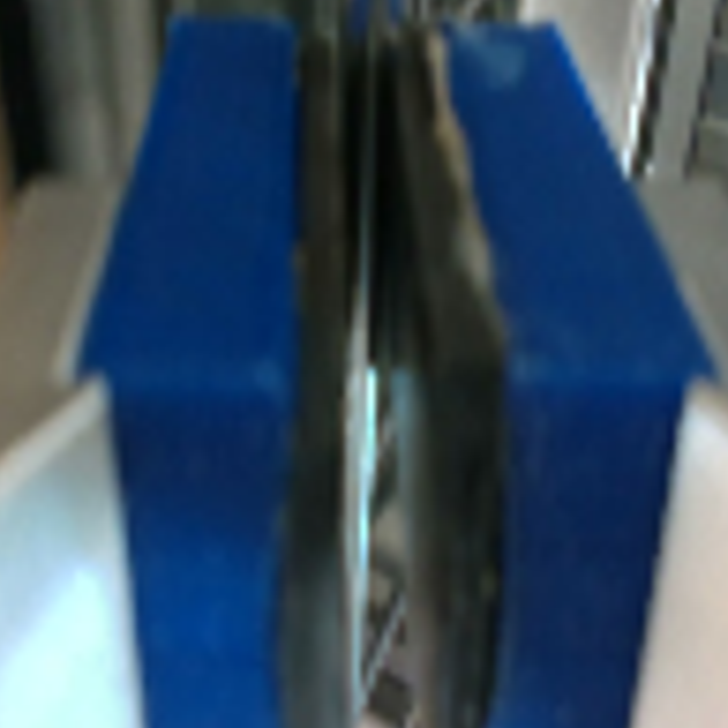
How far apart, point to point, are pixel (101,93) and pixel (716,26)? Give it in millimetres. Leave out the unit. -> 261
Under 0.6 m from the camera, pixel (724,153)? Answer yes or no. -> Yes.
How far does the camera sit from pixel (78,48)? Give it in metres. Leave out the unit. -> 0.170
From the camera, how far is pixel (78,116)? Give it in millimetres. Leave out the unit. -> 174
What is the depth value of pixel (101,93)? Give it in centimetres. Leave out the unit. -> 17.5
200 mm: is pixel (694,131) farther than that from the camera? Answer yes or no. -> Yes.
